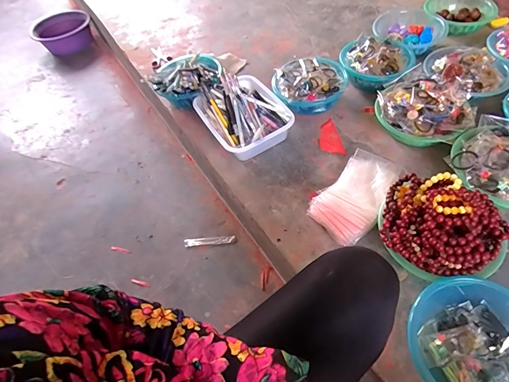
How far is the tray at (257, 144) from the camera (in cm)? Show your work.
Opposite edges: (199, 94), (251, 159)
True span: about 23.7 cm
Span in the image = sqrt((251 - 199)^2 + (159 - 94)^2) = 83 px
Focal length: about 340 px
Distance = focal length * true span / span in the image = 340 * 23.7 / 83 = 97.1 cm
